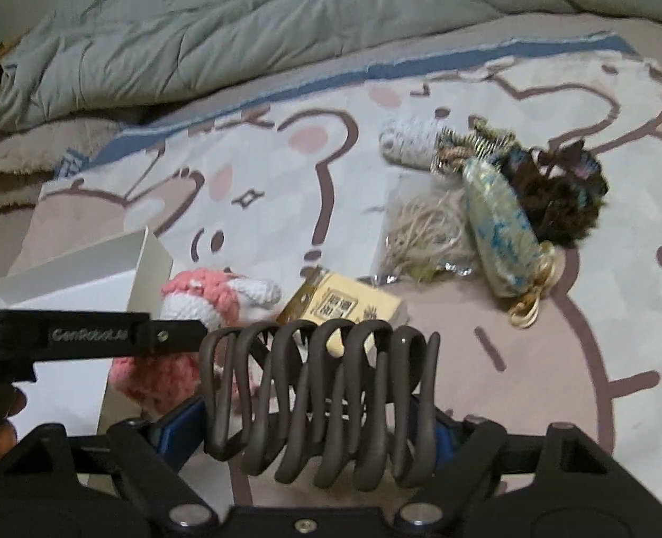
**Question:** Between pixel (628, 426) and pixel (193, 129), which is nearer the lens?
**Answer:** pixel (628, 426)

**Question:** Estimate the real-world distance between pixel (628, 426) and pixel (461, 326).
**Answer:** 131 millimeters

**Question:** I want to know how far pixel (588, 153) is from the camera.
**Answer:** 264 millimeters

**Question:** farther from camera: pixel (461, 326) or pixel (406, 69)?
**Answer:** pixel (406, 69)

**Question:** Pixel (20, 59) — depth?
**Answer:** 484 millimeters

